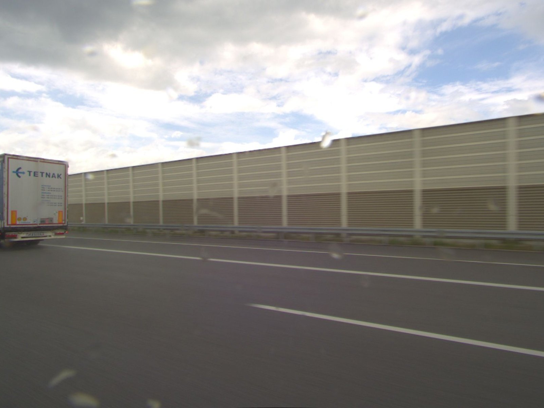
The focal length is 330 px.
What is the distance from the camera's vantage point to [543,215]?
14.4 metres

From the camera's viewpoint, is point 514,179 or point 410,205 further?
point 410,205

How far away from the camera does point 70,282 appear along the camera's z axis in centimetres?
748

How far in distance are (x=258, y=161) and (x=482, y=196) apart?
13.2 m

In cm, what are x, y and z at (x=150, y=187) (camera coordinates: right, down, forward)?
(-1060, -141, 2910)

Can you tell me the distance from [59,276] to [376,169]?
15.5m

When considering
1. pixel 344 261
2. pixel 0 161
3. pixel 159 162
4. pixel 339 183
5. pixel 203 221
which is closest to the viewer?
pixel 344 261

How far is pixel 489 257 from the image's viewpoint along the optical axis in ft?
37.3

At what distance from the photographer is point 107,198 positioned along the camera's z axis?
32.4 m

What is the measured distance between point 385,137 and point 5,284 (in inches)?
671

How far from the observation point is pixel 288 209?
2132 cm

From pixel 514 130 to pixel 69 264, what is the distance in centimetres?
1844

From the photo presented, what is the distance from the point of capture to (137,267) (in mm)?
9447

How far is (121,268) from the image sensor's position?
30.7 feet

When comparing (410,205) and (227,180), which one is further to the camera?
(227,180)

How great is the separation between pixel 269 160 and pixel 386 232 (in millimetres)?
9305

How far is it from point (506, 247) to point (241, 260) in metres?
11.6

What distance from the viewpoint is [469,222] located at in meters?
15.9

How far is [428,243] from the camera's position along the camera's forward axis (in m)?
15.9

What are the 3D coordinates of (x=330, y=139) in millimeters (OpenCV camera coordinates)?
(3465, -3638, 19774)

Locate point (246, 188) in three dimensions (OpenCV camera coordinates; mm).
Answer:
(-1797, -1017, 23372)

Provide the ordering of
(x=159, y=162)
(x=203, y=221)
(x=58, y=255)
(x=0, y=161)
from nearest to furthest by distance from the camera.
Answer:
(x=58, y=255) < (x=0, y=161) < (x=203, y=221) < (x=159, y=162)

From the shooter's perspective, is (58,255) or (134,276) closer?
(134,276)
